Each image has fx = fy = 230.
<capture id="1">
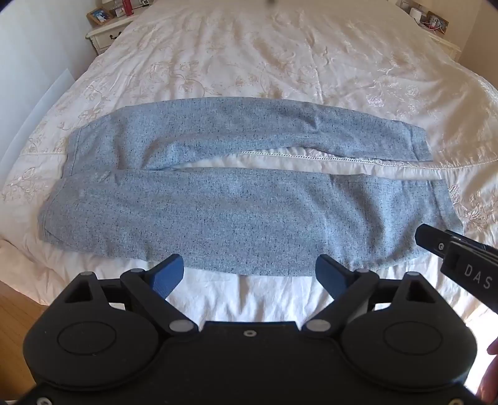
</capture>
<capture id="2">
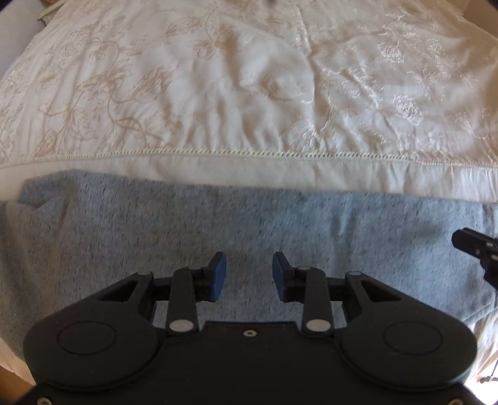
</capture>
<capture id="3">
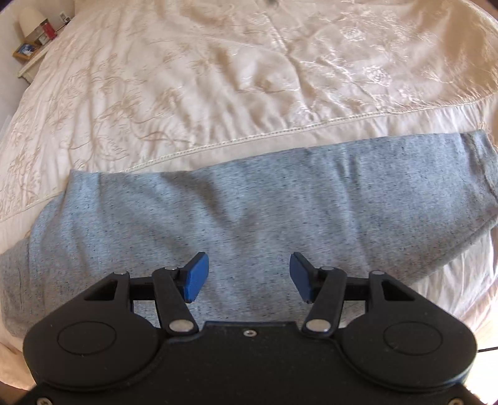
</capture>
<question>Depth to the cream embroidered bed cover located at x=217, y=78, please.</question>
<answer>0.298 metres.</answer>
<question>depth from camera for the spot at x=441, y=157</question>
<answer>0.224 metres.</answer>
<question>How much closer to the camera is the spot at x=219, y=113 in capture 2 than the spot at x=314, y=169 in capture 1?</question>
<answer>0.191 metres.</answer>
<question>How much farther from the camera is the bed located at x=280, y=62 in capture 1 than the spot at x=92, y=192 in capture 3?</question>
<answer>0.320 metres.</answer>
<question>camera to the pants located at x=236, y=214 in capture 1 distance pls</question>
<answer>0.363 metres.</answer>
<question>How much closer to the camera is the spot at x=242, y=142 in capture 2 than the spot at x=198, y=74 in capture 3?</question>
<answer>0.095 metres.</answer>
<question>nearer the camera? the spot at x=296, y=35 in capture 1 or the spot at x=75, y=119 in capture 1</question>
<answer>The spot at x=75, y=119 in capture 1.</answer>
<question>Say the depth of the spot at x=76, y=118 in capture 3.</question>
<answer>0.318 metres.</answer>
